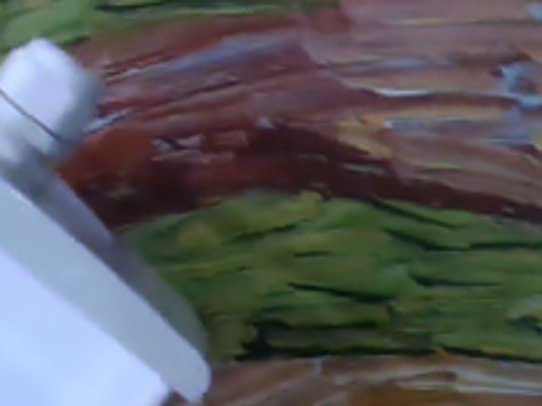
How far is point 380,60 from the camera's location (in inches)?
19.19

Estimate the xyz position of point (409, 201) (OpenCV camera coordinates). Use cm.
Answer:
(5.6, 0.0, 49.2)

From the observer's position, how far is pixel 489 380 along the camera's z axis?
0.50 metres

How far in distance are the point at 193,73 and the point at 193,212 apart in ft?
0.18

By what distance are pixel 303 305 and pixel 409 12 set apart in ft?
0.41

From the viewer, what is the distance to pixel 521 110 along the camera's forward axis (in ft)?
1.62

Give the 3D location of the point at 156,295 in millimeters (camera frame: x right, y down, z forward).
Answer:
(-32, 26, 336)

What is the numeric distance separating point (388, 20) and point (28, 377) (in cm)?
21.0

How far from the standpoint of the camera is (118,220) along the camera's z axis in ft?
1.58

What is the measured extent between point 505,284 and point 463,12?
0.11m

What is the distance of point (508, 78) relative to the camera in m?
0.49

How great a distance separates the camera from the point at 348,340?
19.43 inches

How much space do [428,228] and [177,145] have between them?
0.11 m

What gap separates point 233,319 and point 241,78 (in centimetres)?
9.7

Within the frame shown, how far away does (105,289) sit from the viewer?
299 mm

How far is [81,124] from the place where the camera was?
0.33m

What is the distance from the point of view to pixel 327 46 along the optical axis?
1.593 feet

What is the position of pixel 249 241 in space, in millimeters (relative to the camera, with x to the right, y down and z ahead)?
(-9, 16, 488)
